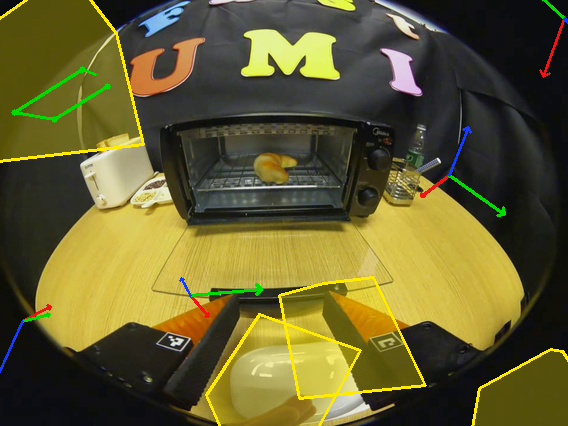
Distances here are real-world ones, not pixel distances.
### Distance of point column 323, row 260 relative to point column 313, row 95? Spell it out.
fifty-six centimetres

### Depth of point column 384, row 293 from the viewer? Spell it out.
nineteen centimetres

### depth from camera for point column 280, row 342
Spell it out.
fifteen centimetres

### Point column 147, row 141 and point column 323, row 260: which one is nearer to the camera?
point column 323, row 260

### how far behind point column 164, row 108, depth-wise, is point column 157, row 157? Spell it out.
nine centimetres

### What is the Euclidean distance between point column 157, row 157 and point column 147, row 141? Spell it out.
eight centimetres

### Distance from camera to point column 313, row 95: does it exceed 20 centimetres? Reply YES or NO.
YES

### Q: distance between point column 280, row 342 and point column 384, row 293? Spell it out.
fourteen centimetres

